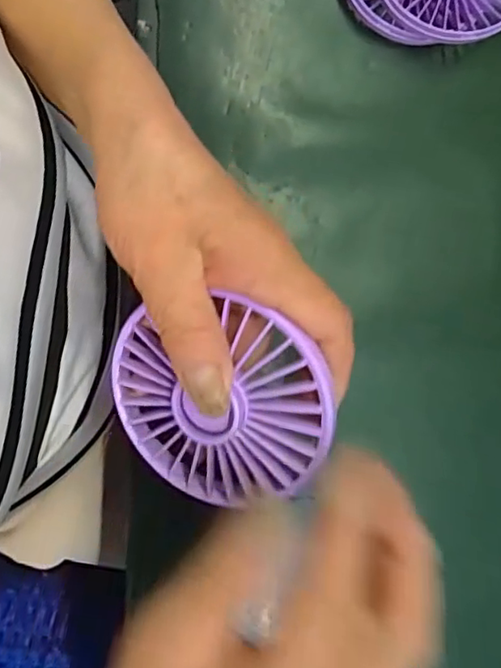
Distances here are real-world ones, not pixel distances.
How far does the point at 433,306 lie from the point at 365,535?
163 millimetres

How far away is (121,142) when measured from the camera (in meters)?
0.193

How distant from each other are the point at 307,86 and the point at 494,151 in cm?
11.5

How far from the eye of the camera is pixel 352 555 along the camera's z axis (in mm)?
210

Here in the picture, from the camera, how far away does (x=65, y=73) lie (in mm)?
219

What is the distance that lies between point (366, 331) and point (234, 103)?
0.493ft

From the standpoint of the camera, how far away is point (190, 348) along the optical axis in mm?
203

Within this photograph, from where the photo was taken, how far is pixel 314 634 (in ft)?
0.673

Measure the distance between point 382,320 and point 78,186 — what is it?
19.1 cm

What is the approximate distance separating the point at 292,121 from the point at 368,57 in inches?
2.44

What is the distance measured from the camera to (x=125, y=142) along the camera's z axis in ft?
0.630

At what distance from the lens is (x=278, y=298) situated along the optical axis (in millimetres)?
205

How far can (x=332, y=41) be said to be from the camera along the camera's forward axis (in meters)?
0.309

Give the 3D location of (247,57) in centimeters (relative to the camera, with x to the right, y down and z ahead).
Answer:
(-0.1, -16.1, 30.4)

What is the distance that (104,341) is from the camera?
352 mm

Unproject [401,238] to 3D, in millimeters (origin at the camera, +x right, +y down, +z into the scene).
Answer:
(86, -58, 332)

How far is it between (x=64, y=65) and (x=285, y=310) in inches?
5.48

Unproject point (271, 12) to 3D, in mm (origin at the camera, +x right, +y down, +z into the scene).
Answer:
(13, -190, 303)
